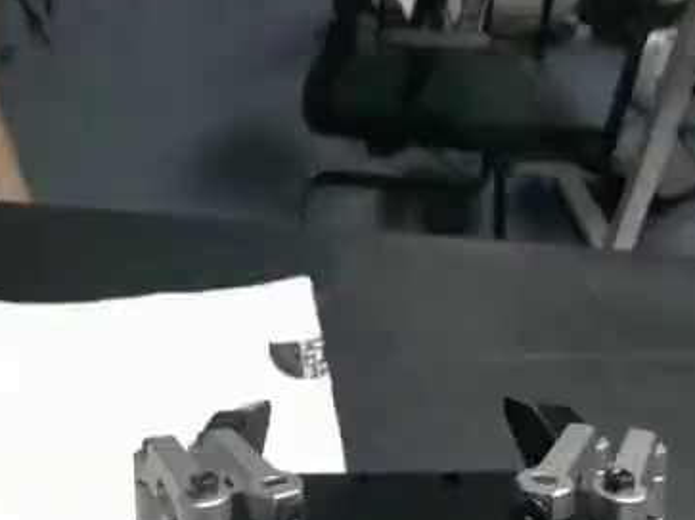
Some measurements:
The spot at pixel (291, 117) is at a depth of 2.5 m.
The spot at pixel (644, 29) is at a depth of 2.1 m.
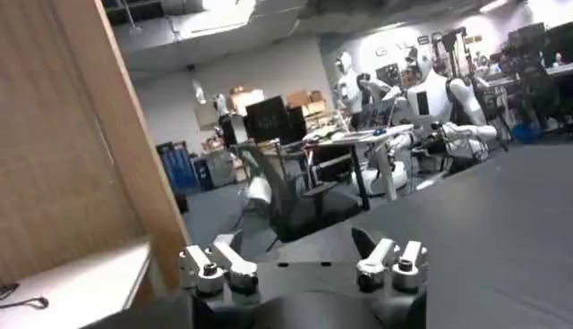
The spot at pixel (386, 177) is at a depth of 2.0 m.
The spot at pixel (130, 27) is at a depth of 4.9 m.
